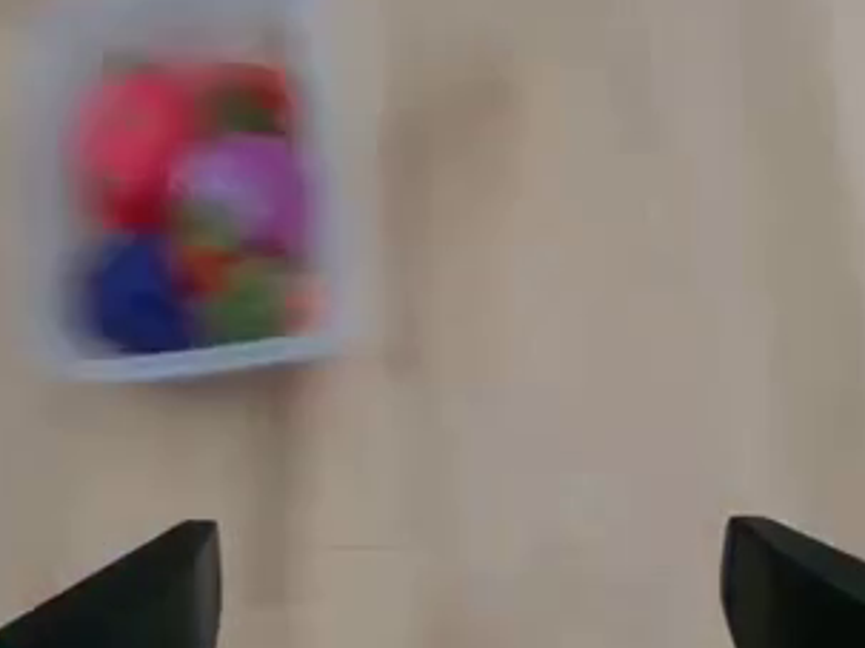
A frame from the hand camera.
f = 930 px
### Any idea how wide the red fruit at x=138, y=112 is (cm)? Digits only.
4.0

### Tell me the distance from the viewpoint to the red fruit at x=138, y=112. Answer in cm. Digits only.
35.3

